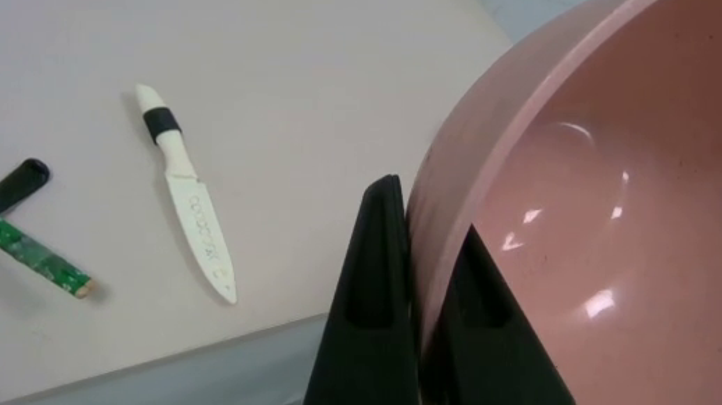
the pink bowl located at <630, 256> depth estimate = 16.2 centimeters
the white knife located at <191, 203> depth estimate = 34.8 centimeters
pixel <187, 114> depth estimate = 41.5 centimeters
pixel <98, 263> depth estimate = 30.1 centimeters
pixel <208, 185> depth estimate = 37.5 centimeters
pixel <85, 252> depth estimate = 30.2 centimeters
